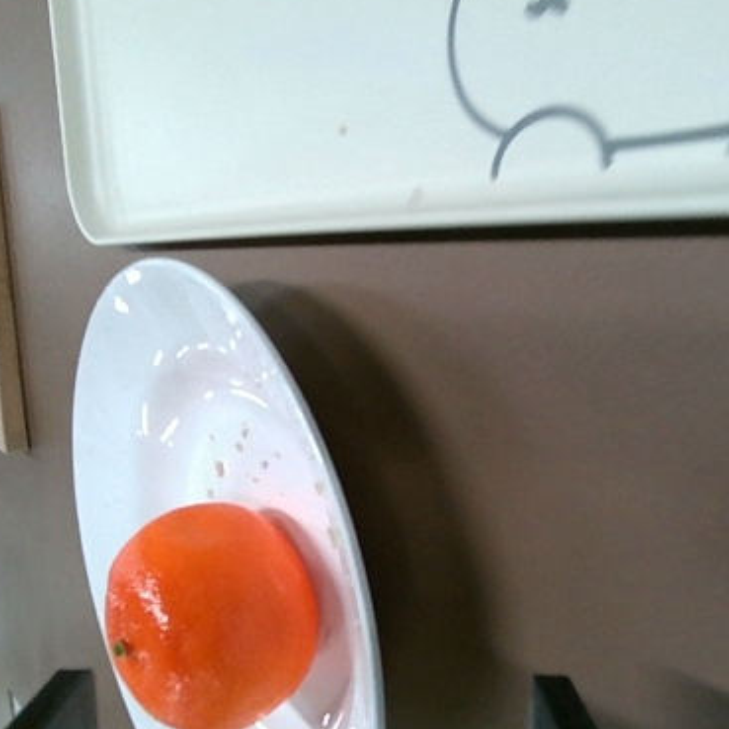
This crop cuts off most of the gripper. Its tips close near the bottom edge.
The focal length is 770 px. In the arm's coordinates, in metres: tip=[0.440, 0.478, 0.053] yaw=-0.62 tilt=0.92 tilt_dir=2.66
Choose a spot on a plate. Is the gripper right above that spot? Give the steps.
Plate: pixel (192, 413)
Spot straight below the gripper: (495, 617)
Gap right in the image ≈ -0.155 m
Gap up in the image ≈ 0.028 m
Image right, in the arm's axes = (cos(yaw), sin(yaw)) = (cos(-0.62), sin(-0.62)) = (0.814, -0.581)
Image up, in the arm's axes = (-sin(yaw), cos(yaw)) = (0.581, 0.814)
Move = gap right * image right + gap up * image up = -0.155 * (0.814, -0.581) + 0.028 * (0.581, 0.814) = (-0.110, 0.113) m
Goal = tip + move = (0.440, 0.478) + (-0.110, 0.113) = (0.330, 0.591) m
Distance to move = sqrt((-0.110)^2 + 0.113^2) = 0.158 m
Lined up (within 0.02 m)? 0.158 >= 0.02, so no
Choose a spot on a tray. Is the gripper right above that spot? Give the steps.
Tray: pixel (283, 85)
Spot straight below the gripper: (495, 617)
Gap right in the image ≈ -0.090 m
Gap up in the image ≈ 0.141 m
Image right, in the arm's axes = (cos(yaw), sin(yaw)) = (cos(-0.62), sin(-0.62)) = (0.814, -0.581)
Image up, in the arm's axes = (-sin(yaw), cos(yaw)) = (0.581, 0.814)
Move = gap right * image right + gap up * image up = -0.090 * (0.814, -0.581) + 0.141 * (0.581, 0.814) = (0.009, 0.167) m
Goal = tip + move = (0.440, 0.478) + (0.009, 0.167) = (0.449, 0.645) m
Distance to move = sqrt(0.009^2 + 0.167^2) = 0.167 m
Lined up (within 0.02 m)? 0.167 >= 0.02, so no
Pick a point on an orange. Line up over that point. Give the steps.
Orange: pixel (210, 589)
Spot straight below the gripper: (495, 617)
Gap right in the image ≈ -0.073 m
Gap up in the image ≈ -0.006 m (measured in the arm's xy plane; from this camera angle, the point appears above the landing spot)
Image right, in the arm's axes = (cos(yaw), sin(yaw)) = (cos(-0.62), sin(-0.62)) = (0.814, -0.581)
Image up, in the arm's axes = (-sin(yaw), cos(yaw)) = (0.581, 0.814)
Move = gap right * image right + gap up * image up = -0.073 * (0.814, -0.581) + (-0.006) * (0.581, 0.814) = (-0.063, 0.038) m
Goal = tip + move = (0.440, 0.478) + (-0.063, 0.038) = (0.377, 0.516) m
Distance to move = sqrt((-0.063)^2 + 0.038^2) = 0.074 m
Lined up to begin with (within 0.02 m)? 0.074 >= 0.02, so no
